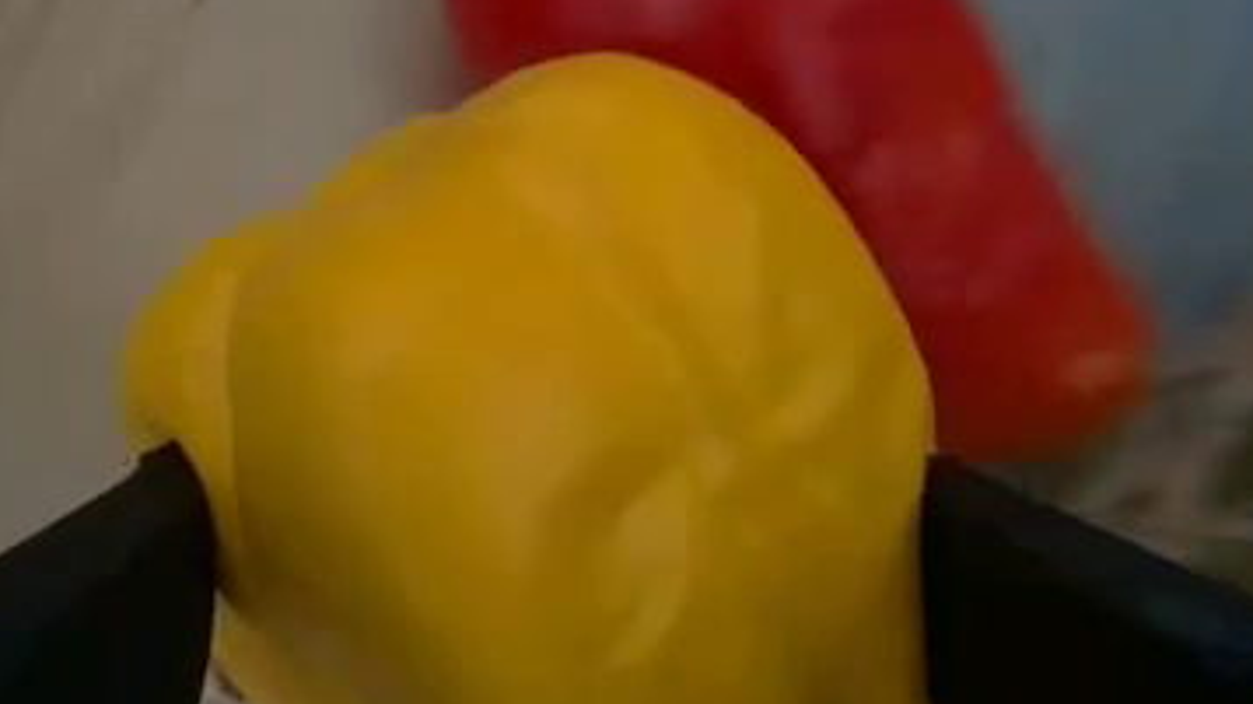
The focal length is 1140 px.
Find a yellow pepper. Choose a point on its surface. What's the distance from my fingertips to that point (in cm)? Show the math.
Where the fingertips would meet: pixel (575, 515), depth ~ 11.0 cm
Yellow pepper: pixel (526, 380), depth ~ 8.4 cm
Ahead = object depth - fingertip depth = 8.4 - 11.0 = -2.6 cm
Right of the fingertips ~ -0.6 cm
Down from the fingertips ~ -1.4 cm
Straight-line distance = sqrt(ahead**2 + right**2 + down**2) = sqrt((-2.6)**2 + (-0.6)**2 + (-1.4)**2) = 3.0 cm
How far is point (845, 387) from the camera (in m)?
0.095
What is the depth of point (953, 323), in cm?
14.3
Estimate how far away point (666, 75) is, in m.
0.104
